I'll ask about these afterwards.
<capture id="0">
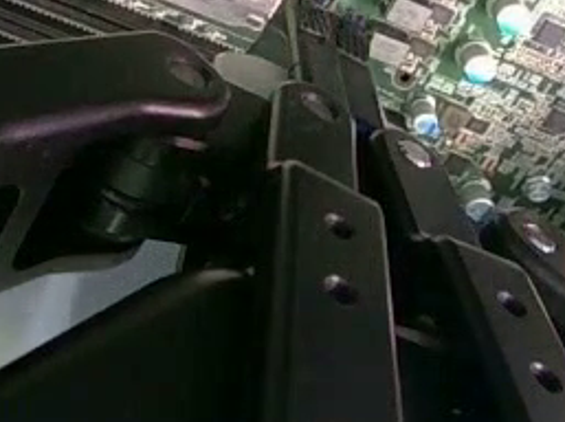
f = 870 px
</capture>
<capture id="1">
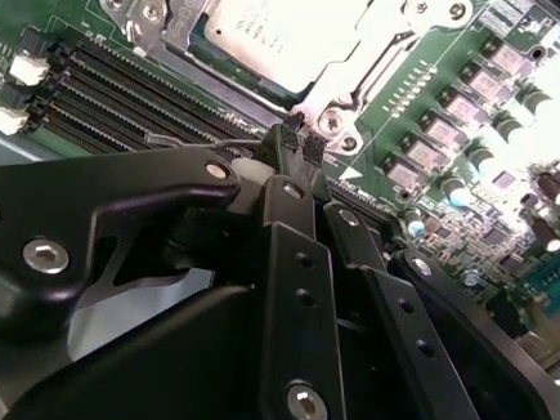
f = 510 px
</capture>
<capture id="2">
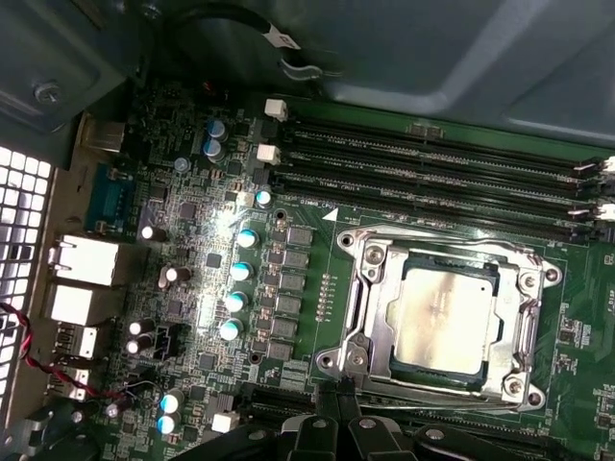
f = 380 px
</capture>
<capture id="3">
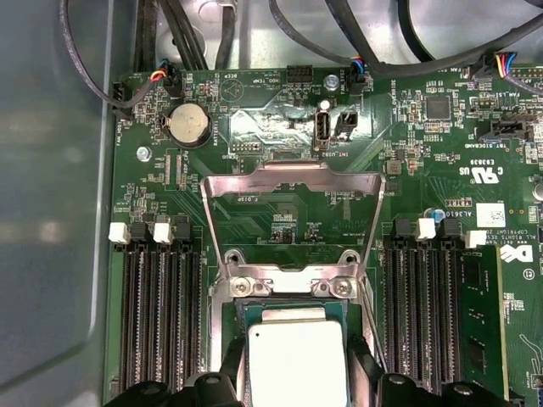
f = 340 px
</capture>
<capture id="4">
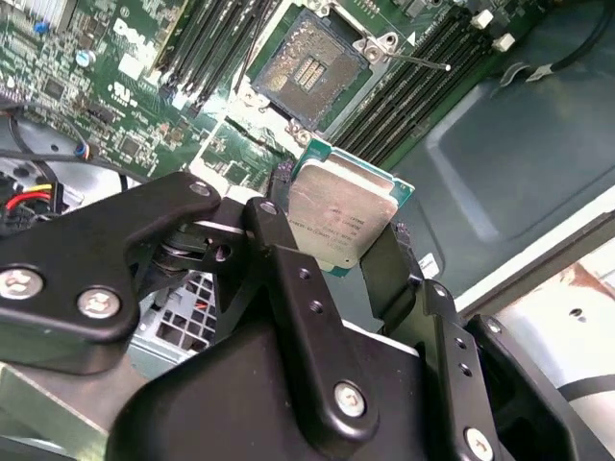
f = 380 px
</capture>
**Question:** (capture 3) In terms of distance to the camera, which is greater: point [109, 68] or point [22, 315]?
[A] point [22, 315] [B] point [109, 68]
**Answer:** [B] point [109, 68]

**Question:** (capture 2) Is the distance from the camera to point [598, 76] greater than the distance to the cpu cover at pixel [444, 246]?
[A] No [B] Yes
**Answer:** [A] No

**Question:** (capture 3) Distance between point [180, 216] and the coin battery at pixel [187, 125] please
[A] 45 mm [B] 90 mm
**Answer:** [A] 45 mm

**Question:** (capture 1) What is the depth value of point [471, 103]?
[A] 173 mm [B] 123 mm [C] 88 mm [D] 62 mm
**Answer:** [A] 173 mm

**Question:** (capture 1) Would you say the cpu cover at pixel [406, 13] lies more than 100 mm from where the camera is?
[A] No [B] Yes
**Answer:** [B] Yes

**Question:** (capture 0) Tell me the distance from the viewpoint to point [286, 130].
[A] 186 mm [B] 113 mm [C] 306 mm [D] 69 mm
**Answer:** [B] 113 mm

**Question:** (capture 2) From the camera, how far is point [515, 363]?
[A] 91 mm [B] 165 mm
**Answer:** [B] 165 mm

